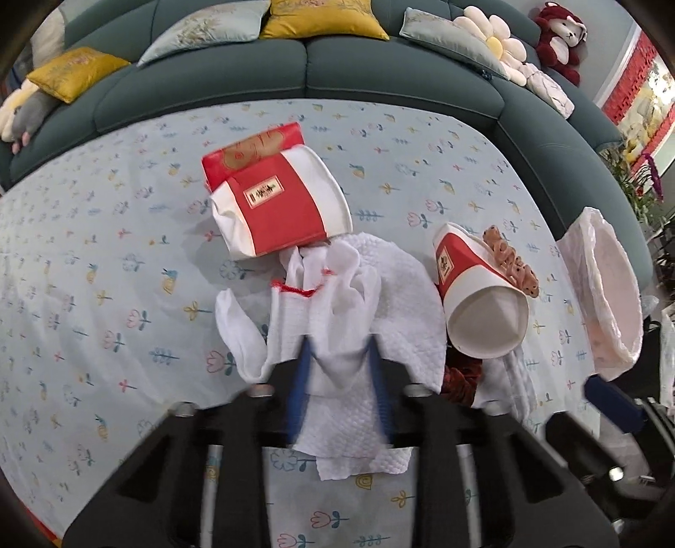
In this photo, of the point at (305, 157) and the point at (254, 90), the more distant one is the point at (254, 90).
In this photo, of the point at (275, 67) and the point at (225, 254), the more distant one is the point at (275, 67).
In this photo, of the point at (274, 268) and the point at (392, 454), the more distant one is the point at (274, 268).
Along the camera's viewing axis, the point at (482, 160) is 28.8 centimetres out.
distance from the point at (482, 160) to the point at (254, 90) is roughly 59.9 centimetres
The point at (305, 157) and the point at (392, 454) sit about 20.8 centimetres from each other.
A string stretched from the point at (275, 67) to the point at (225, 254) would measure 64.5 centimetres.
